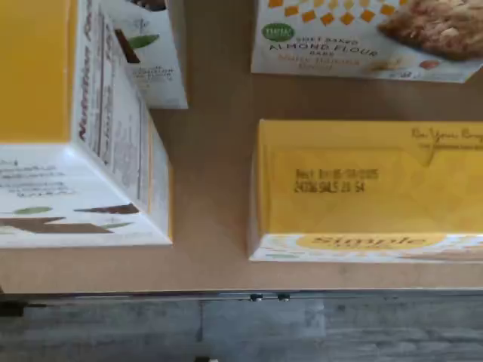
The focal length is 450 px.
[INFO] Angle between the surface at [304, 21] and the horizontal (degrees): 90 degrees
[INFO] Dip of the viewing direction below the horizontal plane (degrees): 76 degrees
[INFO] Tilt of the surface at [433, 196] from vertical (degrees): 88 degrees
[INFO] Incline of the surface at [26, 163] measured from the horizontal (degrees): 89 degrees
